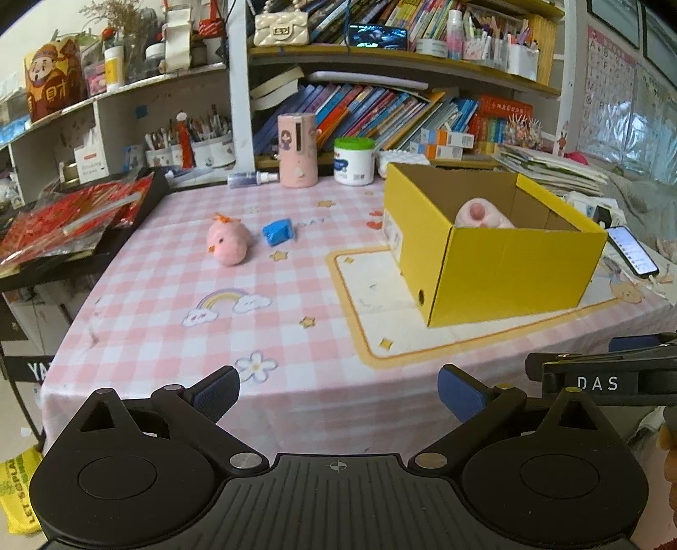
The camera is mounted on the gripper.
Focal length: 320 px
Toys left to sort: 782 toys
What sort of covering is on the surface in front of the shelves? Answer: It is a pink and white checked cover decorated with stars, a rainbow and a flower.
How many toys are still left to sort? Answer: 782 toys
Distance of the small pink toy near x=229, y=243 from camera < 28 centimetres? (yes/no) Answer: no
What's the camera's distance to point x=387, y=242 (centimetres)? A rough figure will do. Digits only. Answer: 46
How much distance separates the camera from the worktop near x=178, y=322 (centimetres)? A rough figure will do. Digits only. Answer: 33
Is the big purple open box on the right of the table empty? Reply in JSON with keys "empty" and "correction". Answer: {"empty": false, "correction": "The open box is yellow, not purple, and a pink plush item is visible inside it."}
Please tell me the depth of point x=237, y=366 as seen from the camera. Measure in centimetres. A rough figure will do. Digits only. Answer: 28
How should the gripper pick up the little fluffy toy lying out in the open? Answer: Close the fingers gently around its soft body and lift it without squeezing hard.
